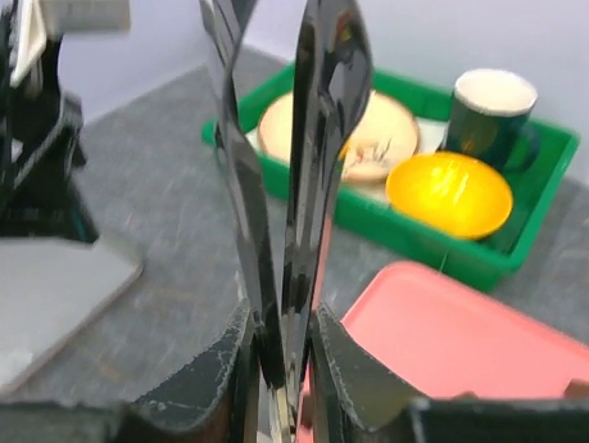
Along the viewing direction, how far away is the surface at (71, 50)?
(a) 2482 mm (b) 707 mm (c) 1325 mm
b
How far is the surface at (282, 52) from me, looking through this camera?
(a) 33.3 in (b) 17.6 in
a
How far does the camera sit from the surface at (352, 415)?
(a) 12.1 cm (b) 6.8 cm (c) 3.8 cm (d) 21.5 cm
b
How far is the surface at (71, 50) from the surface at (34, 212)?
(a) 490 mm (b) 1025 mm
a
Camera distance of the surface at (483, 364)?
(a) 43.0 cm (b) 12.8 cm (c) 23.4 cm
a
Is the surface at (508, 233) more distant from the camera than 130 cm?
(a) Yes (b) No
b
